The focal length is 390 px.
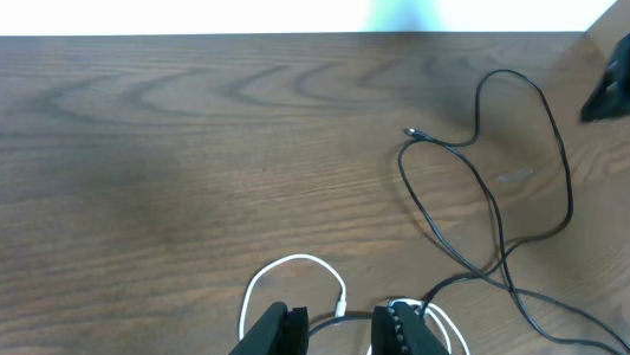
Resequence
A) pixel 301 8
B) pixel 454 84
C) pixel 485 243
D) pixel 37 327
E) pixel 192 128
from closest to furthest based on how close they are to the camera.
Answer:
pixel 37 327 → pixel 192 128 → pixel 485 243 → pixel 301 8 → pixel 454 84

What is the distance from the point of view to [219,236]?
1.314 feet

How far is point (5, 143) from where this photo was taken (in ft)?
1.280

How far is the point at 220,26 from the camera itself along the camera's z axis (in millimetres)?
539

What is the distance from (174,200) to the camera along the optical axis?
407 mm

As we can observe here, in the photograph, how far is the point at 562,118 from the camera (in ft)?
2.248

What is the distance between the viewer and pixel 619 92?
11.40 inches

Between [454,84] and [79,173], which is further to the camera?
[454,84]

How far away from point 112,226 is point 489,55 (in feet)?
2.256

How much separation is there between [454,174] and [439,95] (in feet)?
0.494

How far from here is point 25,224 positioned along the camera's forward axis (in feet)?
1.175

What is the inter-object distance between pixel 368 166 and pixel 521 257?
242 mm

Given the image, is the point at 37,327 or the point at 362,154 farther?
the point at 362,154

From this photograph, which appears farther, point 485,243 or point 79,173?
point 485,243

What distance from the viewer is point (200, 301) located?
364mm

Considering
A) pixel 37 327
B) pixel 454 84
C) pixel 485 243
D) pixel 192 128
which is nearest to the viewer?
pixel 37 327

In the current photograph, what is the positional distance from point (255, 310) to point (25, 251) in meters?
0.206

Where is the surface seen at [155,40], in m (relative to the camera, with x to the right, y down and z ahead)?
(-0.202, -0.173, 0.506)

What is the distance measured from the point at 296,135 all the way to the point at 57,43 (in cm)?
29.3

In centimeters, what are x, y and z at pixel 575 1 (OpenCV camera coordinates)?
(54.7, -37.0, 77.4)

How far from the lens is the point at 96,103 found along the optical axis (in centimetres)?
43.8

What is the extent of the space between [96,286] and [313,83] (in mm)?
359

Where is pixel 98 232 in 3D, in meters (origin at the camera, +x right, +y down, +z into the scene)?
(-0.202, 0.052, 0.371)
